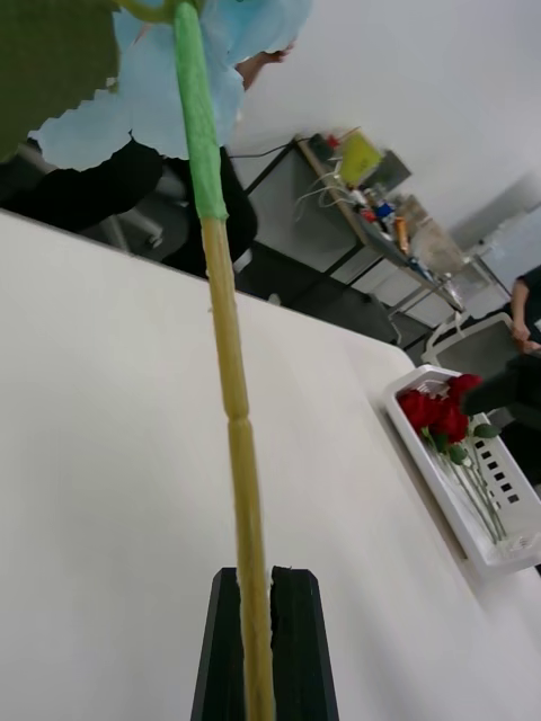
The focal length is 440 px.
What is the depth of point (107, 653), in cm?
28.5
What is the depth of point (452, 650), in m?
0.57
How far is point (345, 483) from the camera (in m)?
0.61
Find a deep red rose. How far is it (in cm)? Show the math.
Location: (419, 409)
Edge pixels: (413, 390), (433, 423)
Size in the image = sqrt((433 - 413)^2 + (423 - 390)^2) = 39 px
Physical size ≈ 7.1 cm
Depth = focal length * physical size / size in the image = 440 * 7.1 / 39 = 80.1 cm
